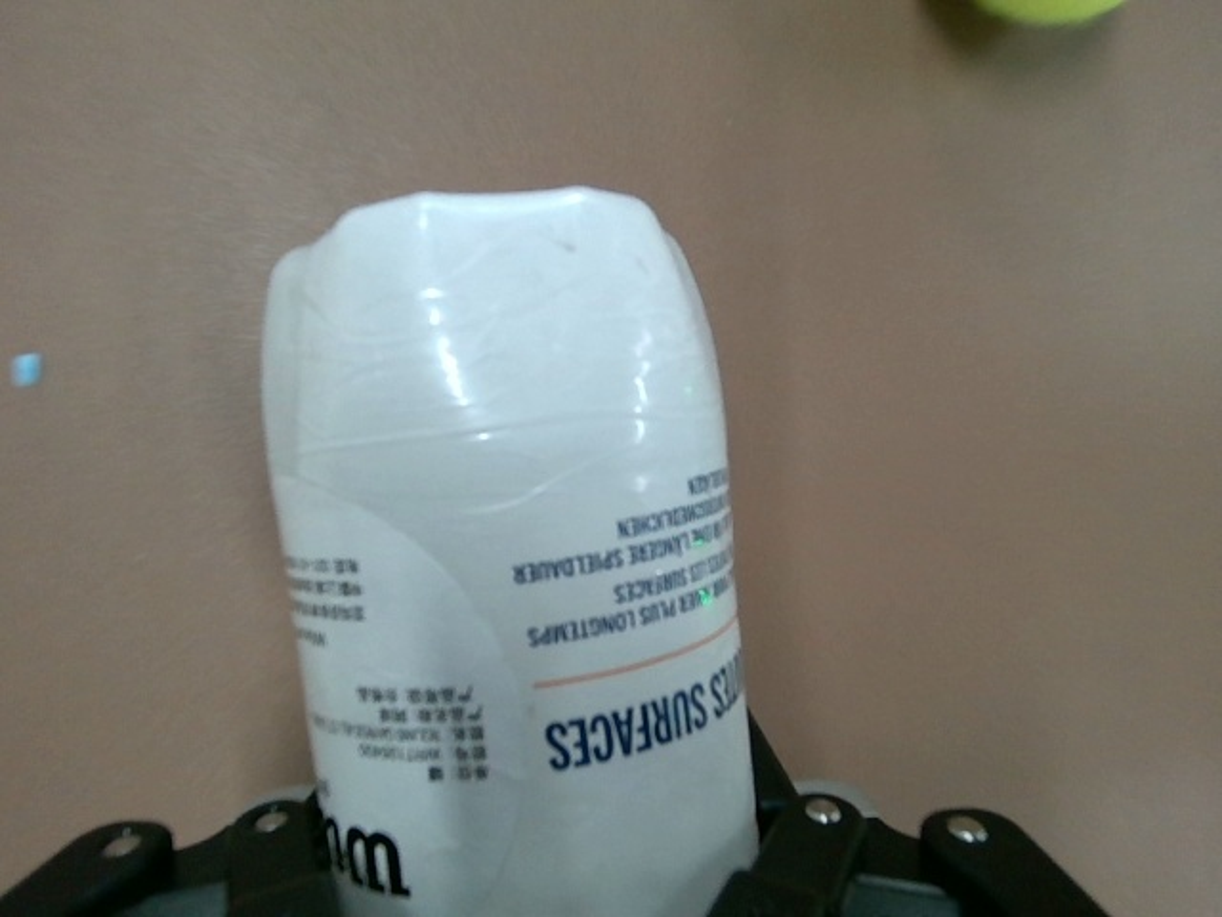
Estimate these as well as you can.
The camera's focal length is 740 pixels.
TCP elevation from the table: 2.5 centimeters
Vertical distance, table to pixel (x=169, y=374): 0.0 centimeters
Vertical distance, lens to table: 18.5 centimeters
